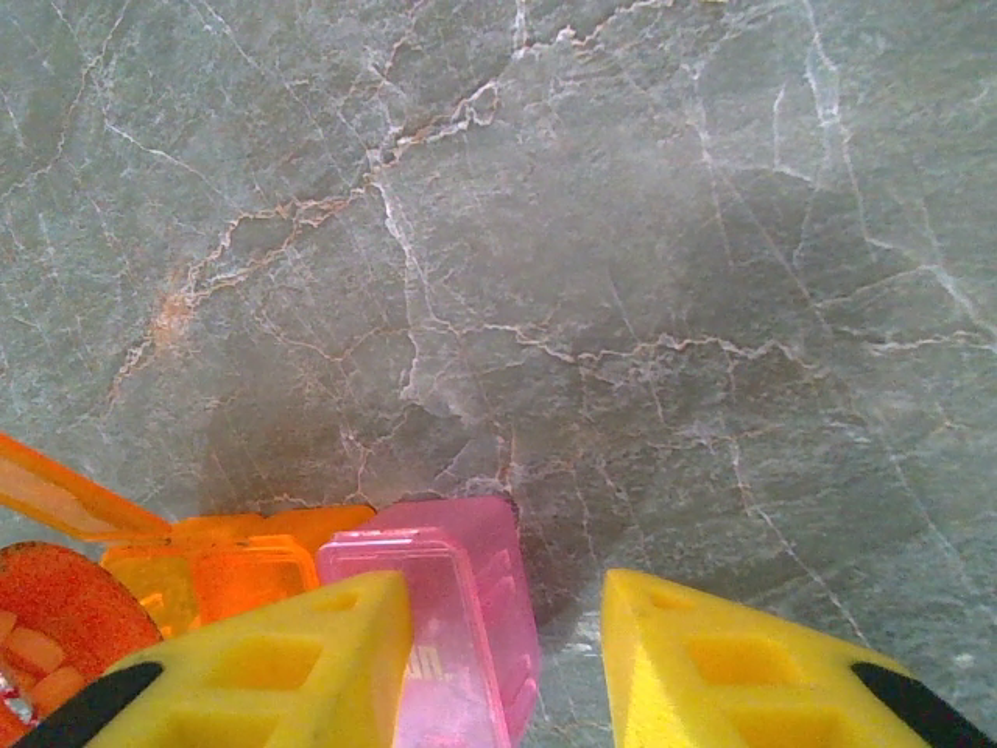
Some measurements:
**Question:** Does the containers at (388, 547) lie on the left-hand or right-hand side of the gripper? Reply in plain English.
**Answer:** For alignment with the containers at (388, 547), the direction of travel is left.

